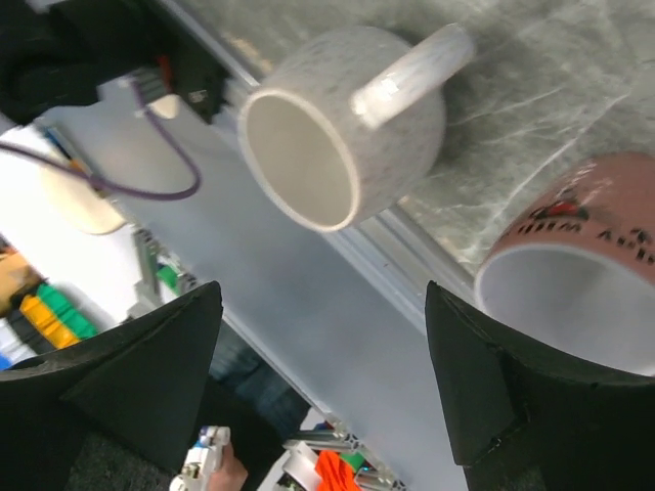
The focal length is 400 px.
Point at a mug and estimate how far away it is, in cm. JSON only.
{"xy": [340, 137], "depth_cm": 16.8}
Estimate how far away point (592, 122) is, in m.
0.18
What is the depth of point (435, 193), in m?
0.27
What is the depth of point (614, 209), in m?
0.14
